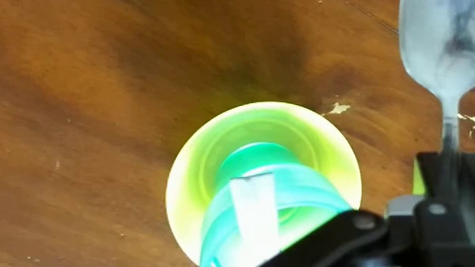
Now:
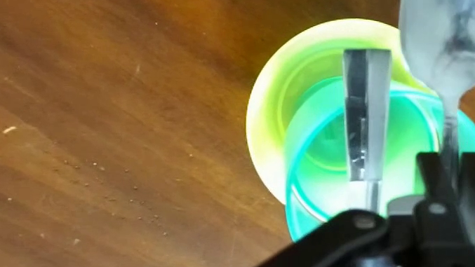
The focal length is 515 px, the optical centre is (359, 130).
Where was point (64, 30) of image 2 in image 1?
out of view
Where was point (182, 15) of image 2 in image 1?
[93, 109]
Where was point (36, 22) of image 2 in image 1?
out of view
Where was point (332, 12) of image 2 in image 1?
[239, 85]
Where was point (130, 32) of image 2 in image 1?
[44, 132]
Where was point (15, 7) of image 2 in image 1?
out of view
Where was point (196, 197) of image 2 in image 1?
out of view
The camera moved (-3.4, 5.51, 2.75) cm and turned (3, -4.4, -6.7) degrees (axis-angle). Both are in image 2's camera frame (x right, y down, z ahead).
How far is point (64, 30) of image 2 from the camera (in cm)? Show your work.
In image 1: out of view, so can't triangulate
Estimated depth ≈ 29.7 cm
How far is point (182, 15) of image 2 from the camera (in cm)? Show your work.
In image 1: (93, 109)
Lens distortion: small
Without the rotation = (93, 109) rotated by (-3, 4.4, 6.7) degrees = (144, 109)
Disparity in y = 109 − 15 = 94 px
Pixels from centre = 109 − 130 = -21 px
Depth = (focal length × move down − pixels from centre × move ahead) ÷ disparity = (515 × 5.51 − (-21) × 2.75) ÷ 94 = (2837.65 − (-57.75)) ÷ 94 = 2895.4 ÷ 94 = 30.8 cm
